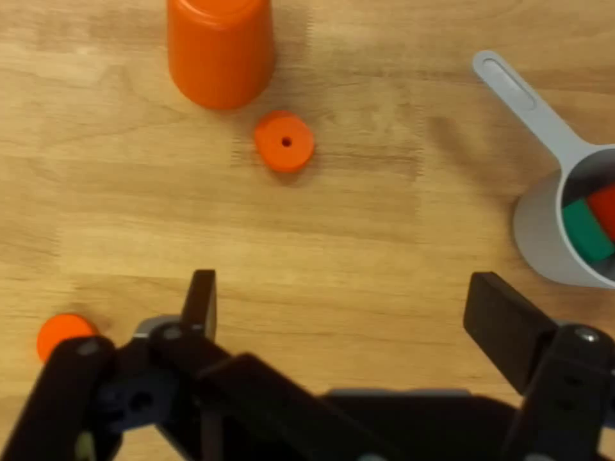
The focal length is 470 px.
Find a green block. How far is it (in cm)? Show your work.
Position in the image: (586, 231)
Edge pixels: (568, 205), (603, 260)
Apparent size = sqrt((603 - 568)^2 + (260 - 205)^2) = 65 px
True size: about 4.1 cm
Depth = focal length * true size / apparent size = 470 * 4.1 / 65 = 29.6 cm
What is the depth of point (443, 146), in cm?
33.5
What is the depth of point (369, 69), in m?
0.341
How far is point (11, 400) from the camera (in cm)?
29.5
